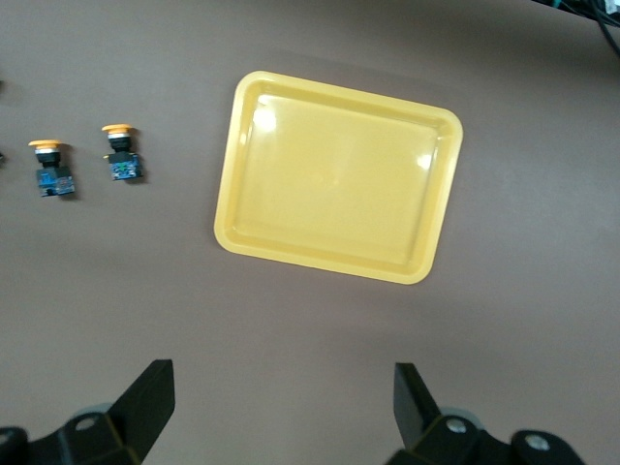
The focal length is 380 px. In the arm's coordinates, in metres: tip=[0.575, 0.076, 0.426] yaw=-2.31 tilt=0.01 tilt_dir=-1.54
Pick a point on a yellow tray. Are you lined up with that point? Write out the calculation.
Yellow tray: at (336, 176)
Where the gripper would land: (301, 242)
Error right in the picture ≈ 0.056 m
Error up in the picture ≈ 0.102 m
Picture right, in the arm's axes = (cos(yaw), sin(yaw)) = (cos(-2.31), sin(-2.31)) = (-0.674, -0.739)
Picture up, in the arm's axes = (-sin(yaw), cos(yaw)) = (0.739, -0.674)
Move = error right × picture right + error up × picture up = 0.056 × (-0.674, -0.739) + 0.102 × (0.739, -0.674) = (0.038, -0.110) m
New position = tip + move = (0.575, 0.076) + (0.038, -0.110) = (0.613, -0.034) m
Distance to move = √(0.038² + (-0.110)²) = 0.116 m
Lined up (within 0.02 m)? 0.116 ≥ 0.02, so no
